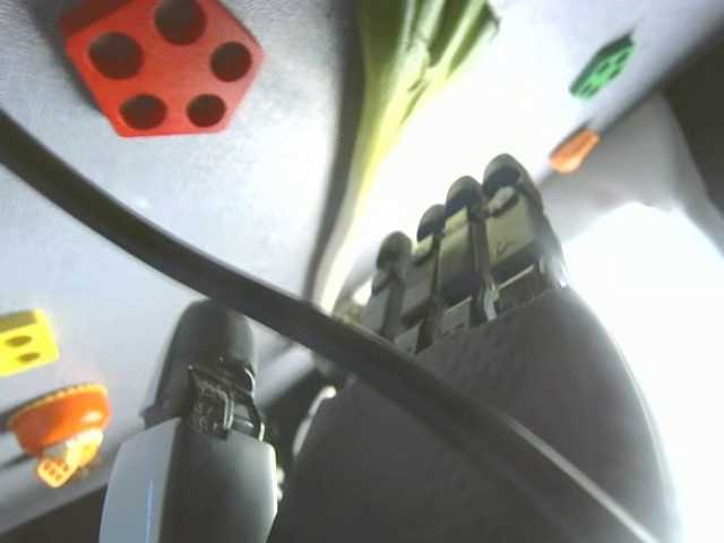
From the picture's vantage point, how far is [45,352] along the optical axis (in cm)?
18.3

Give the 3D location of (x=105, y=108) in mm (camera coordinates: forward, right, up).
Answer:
(100, -77, 48)

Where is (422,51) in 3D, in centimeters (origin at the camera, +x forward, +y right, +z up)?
(13.7, 1.5, 8.6)

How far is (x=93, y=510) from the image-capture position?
2.009ft

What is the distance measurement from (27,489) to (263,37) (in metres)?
0.552

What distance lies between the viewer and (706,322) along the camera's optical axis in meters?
0.474

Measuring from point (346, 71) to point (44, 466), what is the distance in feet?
1.001

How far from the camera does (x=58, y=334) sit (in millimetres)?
187

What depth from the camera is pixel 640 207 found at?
0.451 metres

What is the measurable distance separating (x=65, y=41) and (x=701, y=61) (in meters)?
0.590

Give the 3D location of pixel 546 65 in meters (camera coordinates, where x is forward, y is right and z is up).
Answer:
(0.229, 0.103, 0.136)

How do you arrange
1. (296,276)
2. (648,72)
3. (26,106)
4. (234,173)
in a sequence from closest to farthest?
1. (26,106)
2. (234,173)
3. (296,276)
4. (648,72)

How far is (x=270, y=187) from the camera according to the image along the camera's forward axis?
7.21 inches

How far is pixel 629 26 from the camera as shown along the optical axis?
0.805ft

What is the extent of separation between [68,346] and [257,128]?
169 millimetres

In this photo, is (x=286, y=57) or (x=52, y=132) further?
(x=286, y=57)

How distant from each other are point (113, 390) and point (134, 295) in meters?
0.148

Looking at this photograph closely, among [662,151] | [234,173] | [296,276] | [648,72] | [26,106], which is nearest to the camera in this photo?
[26,106]

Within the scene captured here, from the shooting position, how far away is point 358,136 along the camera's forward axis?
0.569 feet

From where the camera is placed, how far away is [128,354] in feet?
0.825

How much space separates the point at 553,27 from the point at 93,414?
0.377 meters

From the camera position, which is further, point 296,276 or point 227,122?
point 296,276

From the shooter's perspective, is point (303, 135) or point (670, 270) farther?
point (670, 270)
